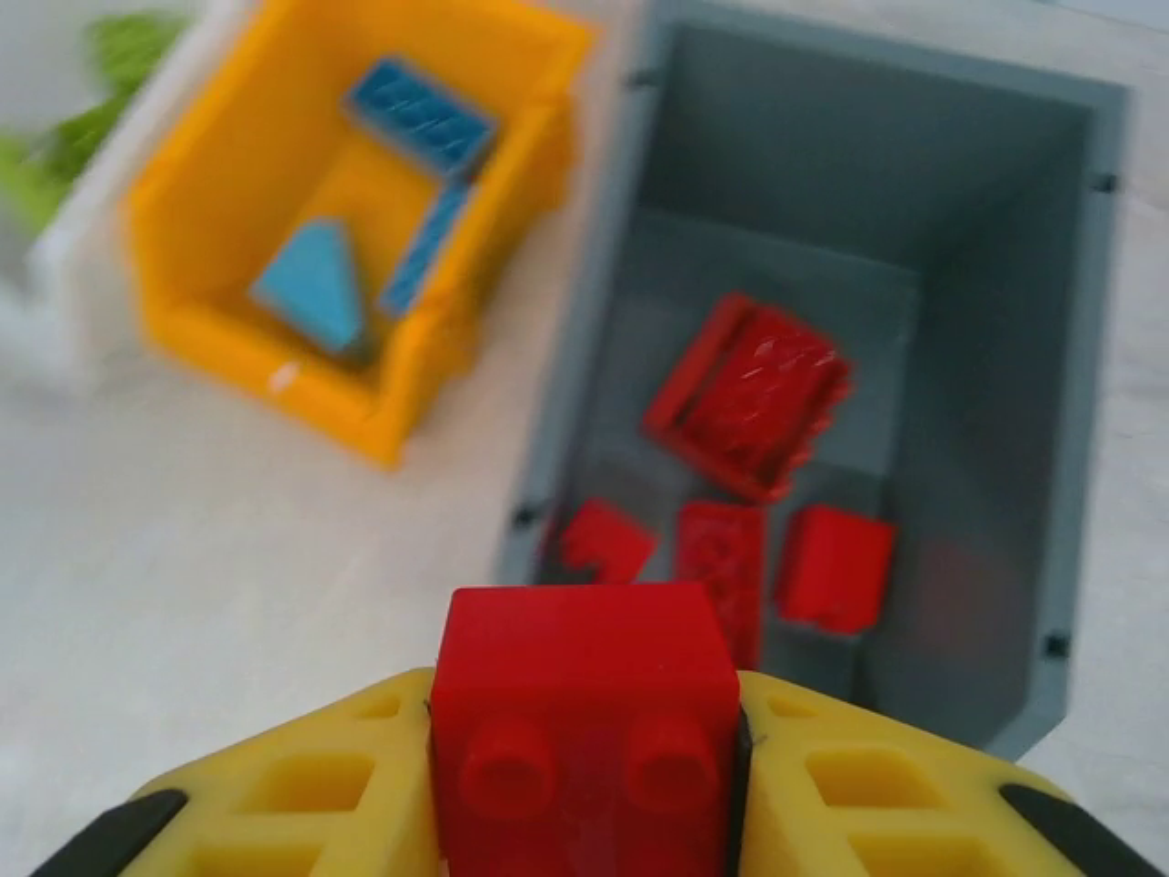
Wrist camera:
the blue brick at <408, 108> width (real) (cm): 3
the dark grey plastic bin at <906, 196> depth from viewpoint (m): 0.28
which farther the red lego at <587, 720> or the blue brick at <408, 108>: blue brick
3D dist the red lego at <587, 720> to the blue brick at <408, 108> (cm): 31
